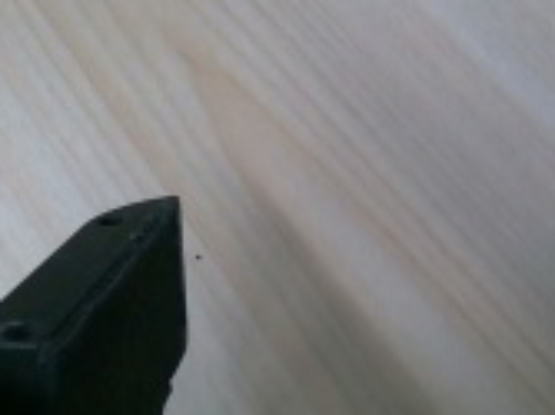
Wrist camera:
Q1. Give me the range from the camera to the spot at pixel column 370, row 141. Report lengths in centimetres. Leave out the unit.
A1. 13.1

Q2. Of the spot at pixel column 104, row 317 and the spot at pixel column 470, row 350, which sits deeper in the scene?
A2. spot at pixel column 470, row 350

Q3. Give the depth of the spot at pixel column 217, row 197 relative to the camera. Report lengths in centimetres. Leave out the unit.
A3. 13.4

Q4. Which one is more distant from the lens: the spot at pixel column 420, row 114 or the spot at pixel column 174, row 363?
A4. spot at pixel column 420, row 114

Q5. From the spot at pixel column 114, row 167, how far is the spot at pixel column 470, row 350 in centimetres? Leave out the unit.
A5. 7.1

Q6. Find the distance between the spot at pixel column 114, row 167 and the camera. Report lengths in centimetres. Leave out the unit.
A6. 13.6

